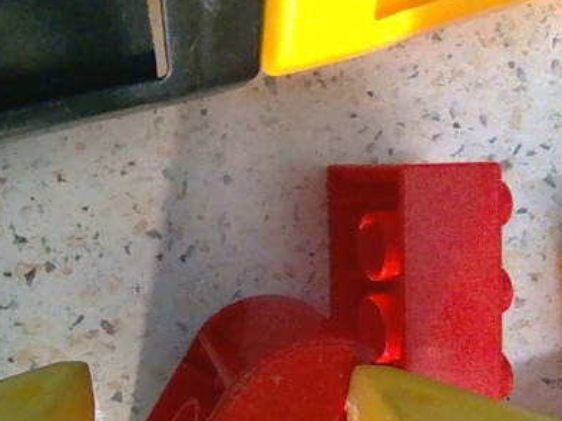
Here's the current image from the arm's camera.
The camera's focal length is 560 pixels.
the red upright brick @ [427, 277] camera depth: 9.8 centimeters
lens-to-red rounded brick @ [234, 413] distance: 8.8 centimeters
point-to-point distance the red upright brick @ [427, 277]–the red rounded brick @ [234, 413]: 3.9 centimeters
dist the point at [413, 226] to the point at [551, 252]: 6.4 centimeters
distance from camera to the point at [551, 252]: 14.3 centimeters
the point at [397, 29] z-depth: 9.0 centimeters
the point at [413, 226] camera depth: 9.6 centimeters
